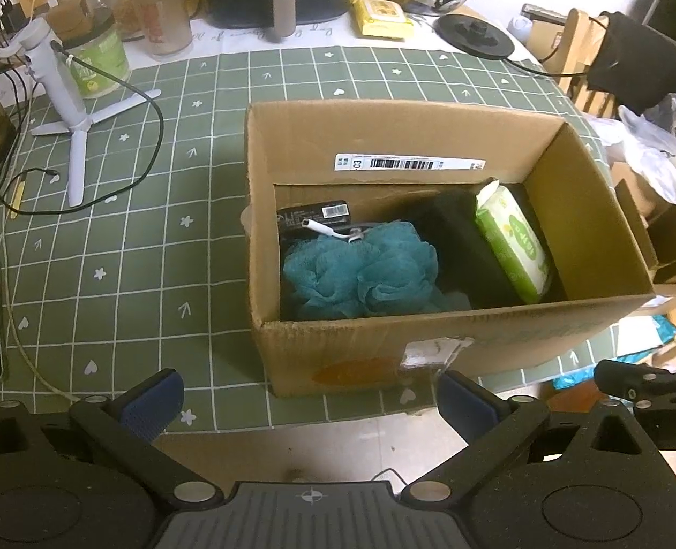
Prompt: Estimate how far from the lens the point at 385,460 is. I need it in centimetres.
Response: about 98.6 cm

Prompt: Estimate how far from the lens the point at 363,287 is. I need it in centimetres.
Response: about 25.3 cm

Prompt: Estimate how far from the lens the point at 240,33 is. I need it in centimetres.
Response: about 56.5 cm

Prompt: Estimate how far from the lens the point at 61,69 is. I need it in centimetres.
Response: about 32.9 cm

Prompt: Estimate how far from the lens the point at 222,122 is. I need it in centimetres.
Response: about 46.1 cm

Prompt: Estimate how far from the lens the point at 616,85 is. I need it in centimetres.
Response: about 59.9 cm

